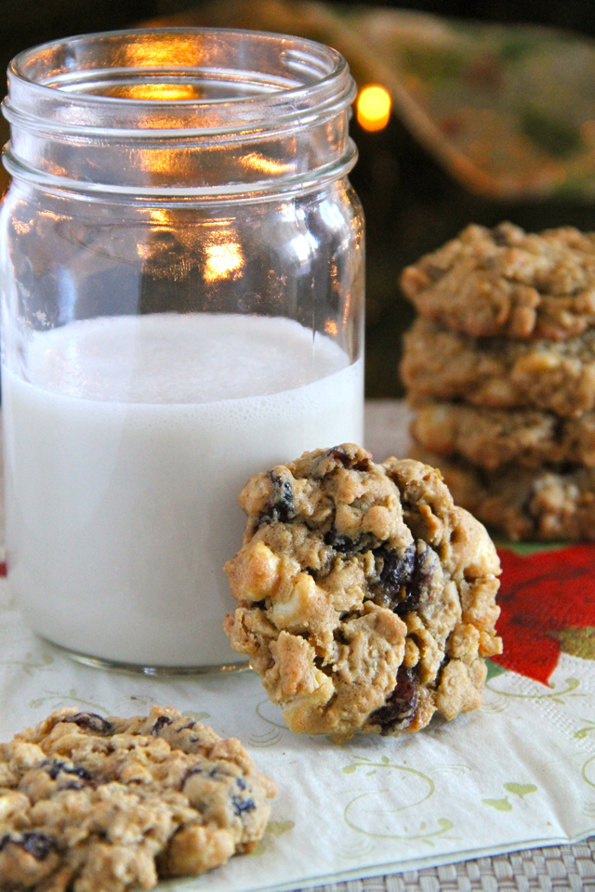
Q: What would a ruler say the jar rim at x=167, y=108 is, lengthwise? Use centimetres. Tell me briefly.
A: 7.9 centimetres end to end.
